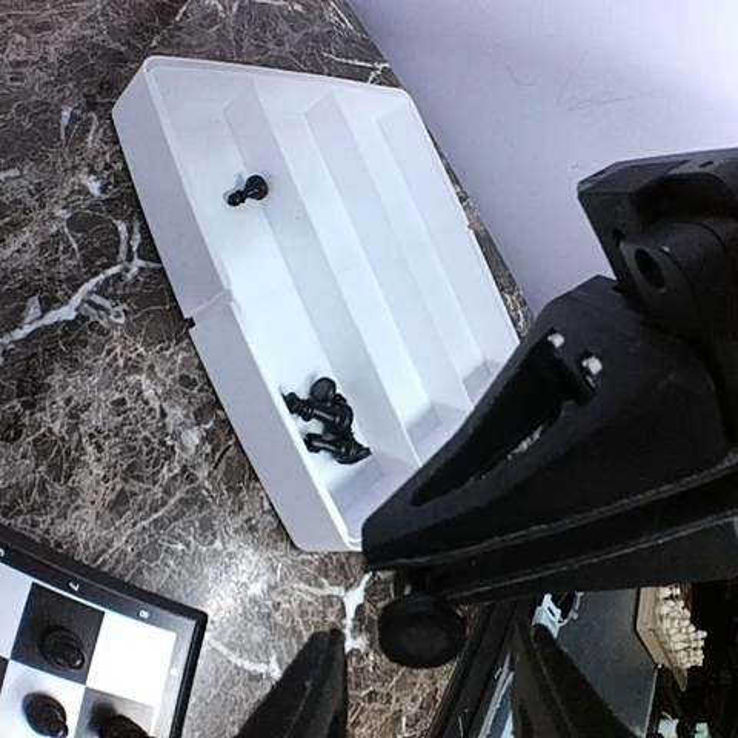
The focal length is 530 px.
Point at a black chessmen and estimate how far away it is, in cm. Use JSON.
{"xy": [326, 406], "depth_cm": 29.3}
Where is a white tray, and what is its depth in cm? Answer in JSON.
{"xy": [422, 345], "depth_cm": 38.0}
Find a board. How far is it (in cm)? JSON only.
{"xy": [8, 591], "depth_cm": 13.7}
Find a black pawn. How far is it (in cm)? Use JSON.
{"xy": [46, 715], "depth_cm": 12.7}
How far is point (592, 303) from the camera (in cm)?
12.0
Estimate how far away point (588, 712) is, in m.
0.062
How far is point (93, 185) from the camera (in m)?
0.218
